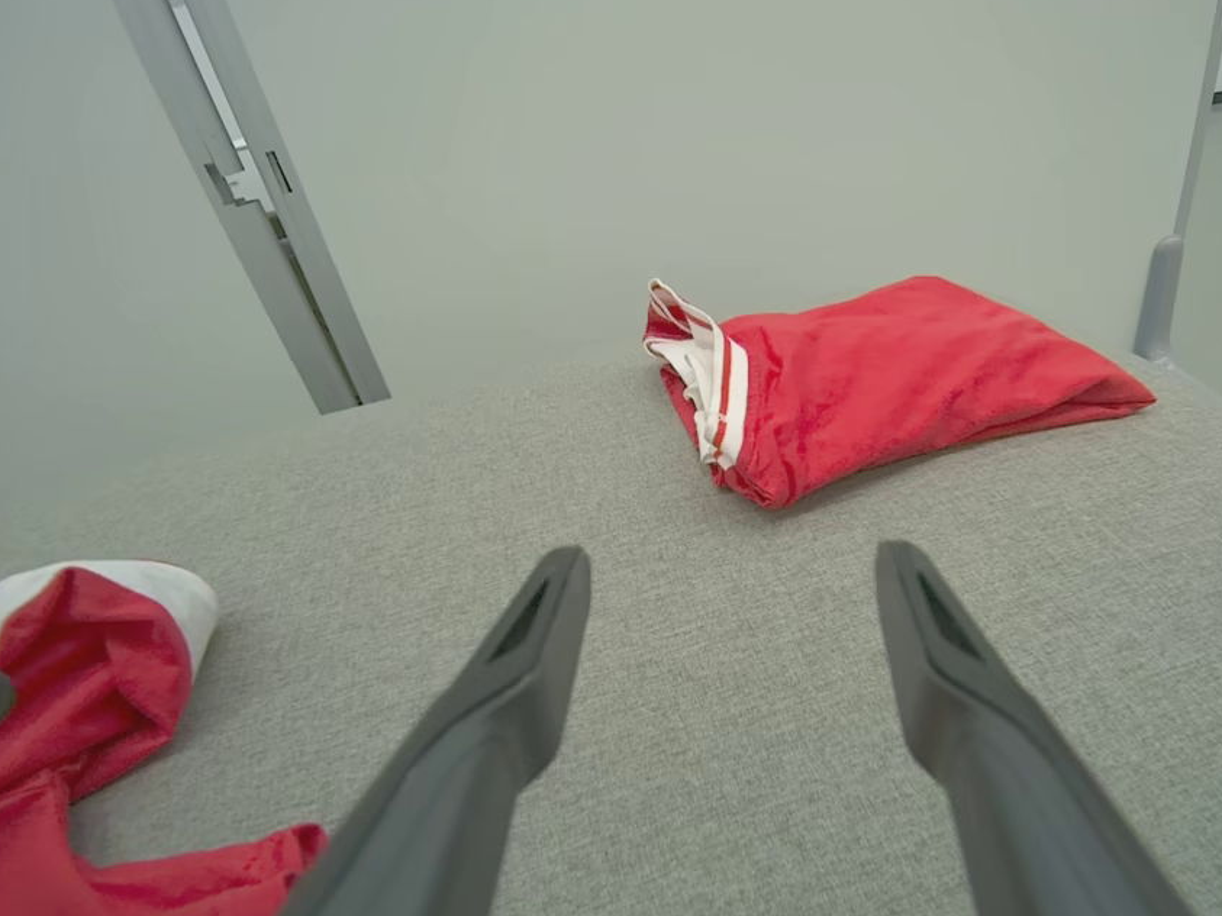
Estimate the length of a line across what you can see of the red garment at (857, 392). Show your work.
Physical span ~ 22.2 cm
Opposite edges: (670, 394), (1147, 389)
Span in pixels = sqrt((1147 - 670)**2 + (394 - 389)**2) = 477 px
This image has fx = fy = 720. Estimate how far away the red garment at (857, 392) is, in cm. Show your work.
Depth = focal length * physical span / span in pixels = 720 * 22.2 / 477 = 33.5 cm
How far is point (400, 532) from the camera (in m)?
0.314
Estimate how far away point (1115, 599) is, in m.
0.243
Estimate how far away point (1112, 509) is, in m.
0.278
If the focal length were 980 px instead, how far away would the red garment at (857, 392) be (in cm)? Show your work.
Depth = focal length * physical span / span in pixels = 980 * 22.2 / 477 = 45.6 cm
